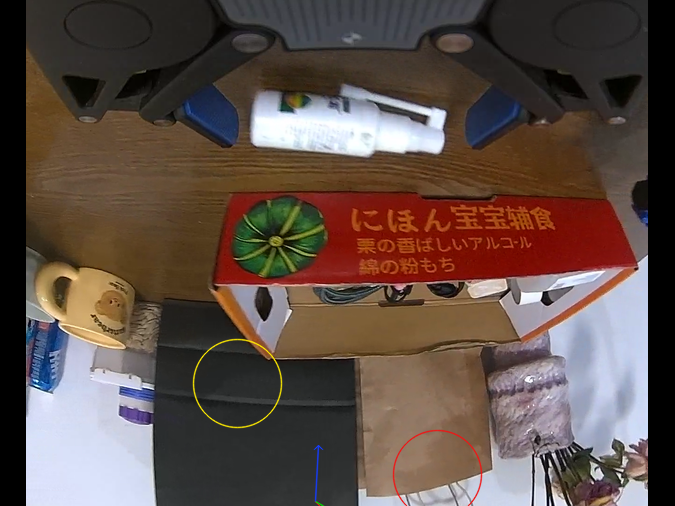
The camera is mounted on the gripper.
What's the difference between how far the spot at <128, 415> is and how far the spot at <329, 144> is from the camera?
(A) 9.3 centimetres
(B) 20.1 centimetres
(B)
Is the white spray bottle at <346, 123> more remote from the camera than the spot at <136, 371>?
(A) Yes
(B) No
(B)
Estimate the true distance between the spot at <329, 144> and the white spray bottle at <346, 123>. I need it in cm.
1.3 centimetres
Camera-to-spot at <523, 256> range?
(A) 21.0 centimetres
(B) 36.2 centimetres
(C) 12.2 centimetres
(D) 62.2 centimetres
(A)
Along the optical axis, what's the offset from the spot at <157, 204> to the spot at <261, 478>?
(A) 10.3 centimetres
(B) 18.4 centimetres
(A)
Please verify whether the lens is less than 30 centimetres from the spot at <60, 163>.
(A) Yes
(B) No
(A)
